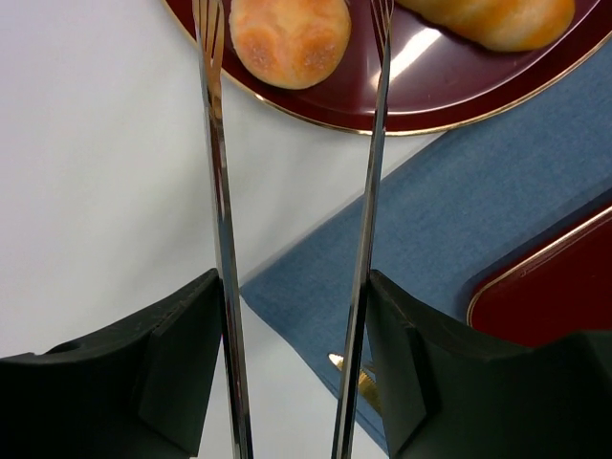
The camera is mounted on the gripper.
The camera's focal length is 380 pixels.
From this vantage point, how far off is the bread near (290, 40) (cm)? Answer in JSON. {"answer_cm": 19.6}
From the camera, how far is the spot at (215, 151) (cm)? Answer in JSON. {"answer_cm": 25.7}
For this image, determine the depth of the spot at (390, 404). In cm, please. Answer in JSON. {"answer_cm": 9.9}
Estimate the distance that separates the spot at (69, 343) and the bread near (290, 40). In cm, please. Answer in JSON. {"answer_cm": 17.6}
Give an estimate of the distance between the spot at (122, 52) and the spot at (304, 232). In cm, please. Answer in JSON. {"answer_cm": 17.0}
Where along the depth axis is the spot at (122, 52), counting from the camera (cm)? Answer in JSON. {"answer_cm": 24.2}
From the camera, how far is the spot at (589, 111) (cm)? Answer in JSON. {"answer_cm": 22.6}
